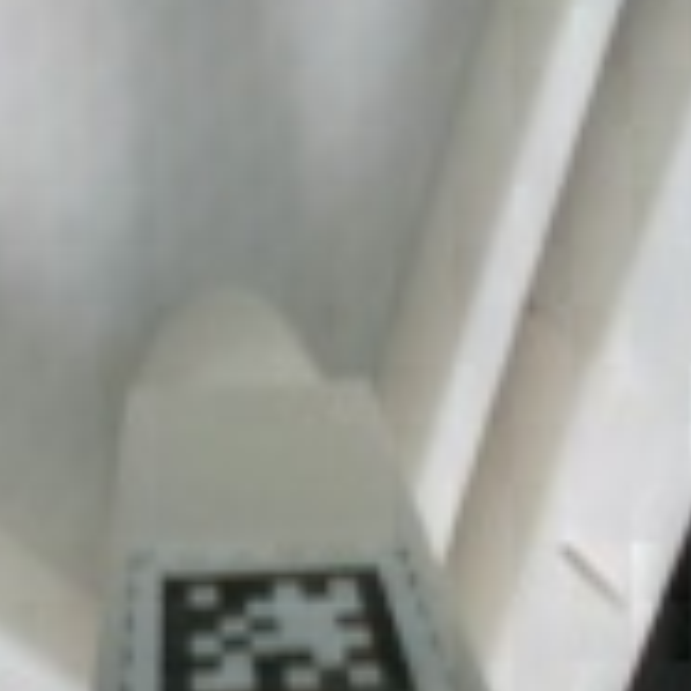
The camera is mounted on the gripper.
Q: Can you tell how far the spot at (590, 182) is from the camera?
A: 17.4 cm
Q: Camera distance of the spot at (546, 612)?
A: 16.8 cm
Q: Give the 3D distance separating the spot at (612, 620) and the spot at (471, 568).
A: 2.0 cm
Q: depth of the spot at (144, 308)
A: 17.6 cm
